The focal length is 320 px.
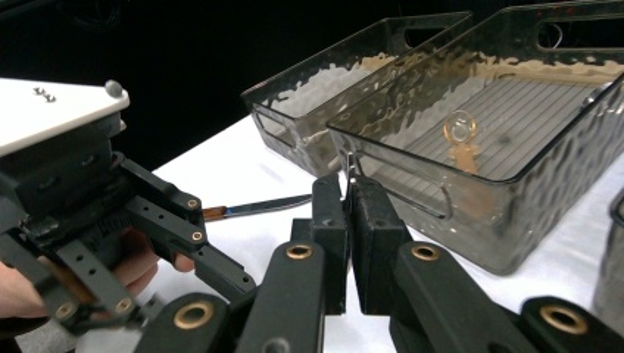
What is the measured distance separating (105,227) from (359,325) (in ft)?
0.523

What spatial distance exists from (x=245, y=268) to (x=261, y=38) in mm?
989

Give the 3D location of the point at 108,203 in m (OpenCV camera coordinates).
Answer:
(-0.108, 0.014, 0.169)

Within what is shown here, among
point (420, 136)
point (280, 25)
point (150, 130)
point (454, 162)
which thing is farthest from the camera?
point (280, 25)

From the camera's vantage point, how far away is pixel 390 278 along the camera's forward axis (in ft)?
0.253

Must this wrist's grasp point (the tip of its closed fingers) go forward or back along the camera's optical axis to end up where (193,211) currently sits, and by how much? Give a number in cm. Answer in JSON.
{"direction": "forward", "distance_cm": 7.1}

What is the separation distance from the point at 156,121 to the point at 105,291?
957mm

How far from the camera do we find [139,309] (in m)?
0.142

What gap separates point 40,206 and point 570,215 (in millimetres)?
307

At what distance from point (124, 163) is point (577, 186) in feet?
0.928

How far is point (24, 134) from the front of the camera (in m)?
0.130

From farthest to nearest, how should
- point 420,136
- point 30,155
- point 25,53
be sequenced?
point 25,53
point 420,136
point 30,155

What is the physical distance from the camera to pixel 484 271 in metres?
0.200

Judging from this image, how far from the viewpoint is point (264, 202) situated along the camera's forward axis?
0.340m

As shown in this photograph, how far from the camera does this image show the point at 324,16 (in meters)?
1.203

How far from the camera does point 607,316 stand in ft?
0.483

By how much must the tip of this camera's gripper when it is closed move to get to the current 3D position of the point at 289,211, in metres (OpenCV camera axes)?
(-0.031, 0.028, 0.207)

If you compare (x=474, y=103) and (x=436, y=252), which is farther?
(x=474, y=103)

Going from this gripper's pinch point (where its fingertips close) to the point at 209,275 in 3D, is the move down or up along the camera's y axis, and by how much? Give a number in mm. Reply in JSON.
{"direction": "down", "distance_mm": 45}

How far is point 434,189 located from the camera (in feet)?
0.664

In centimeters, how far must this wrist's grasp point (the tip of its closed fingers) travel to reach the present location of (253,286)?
8.0

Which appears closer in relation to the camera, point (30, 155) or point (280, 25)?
point (30, 155)

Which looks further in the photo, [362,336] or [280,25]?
[280,25]

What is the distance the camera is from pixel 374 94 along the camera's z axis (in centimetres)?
28.3

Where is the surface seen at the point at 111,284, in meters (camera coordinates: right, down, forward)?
(-0.091, 0.049, 0.143)

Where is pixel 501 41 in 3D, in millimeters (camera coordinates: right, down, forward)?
(214, -153, 360)

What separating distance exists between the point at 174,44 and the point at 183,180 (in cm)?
67.4
